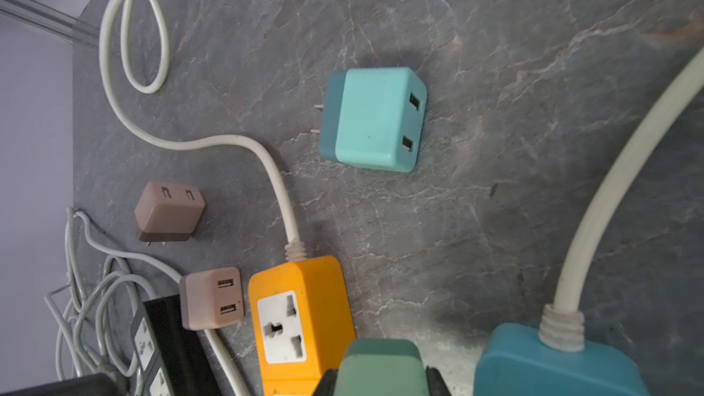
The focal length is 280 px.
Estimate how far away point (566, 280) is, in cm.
9.9
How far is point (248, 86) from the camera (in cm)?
22.0
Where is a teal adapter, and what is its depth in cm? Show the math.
Position in the image: (375, 99)
Opposite edges: (323, 109), (422, 123)
Apparent size = √((422 - 323)² + (123 - 109)²) = 100 px
Physical size ≈ 4.8 cm
Depth = focal length · physical size / apparent size = 280 · 4.8 / 100 = 13.4 cm
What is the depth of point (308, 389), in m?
0.14
